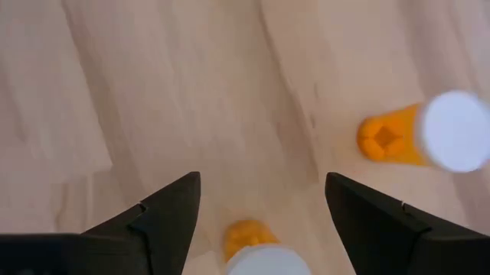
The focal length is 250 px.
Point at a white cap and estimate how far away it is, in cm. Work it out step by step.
Location: (455, 115)
Edge pixels: (454, 90), (454, 171)
Span in pixels = 171 - 90 = 81 px
Real span ≈ 4.5 cm
Depth = focal length · real span / span in pixels = 250 · 4.5 / 81 = 13.9 cm
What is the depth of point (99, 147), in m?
0.17
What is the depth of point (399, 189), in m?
0.20
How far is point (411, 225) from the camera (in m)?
0.06
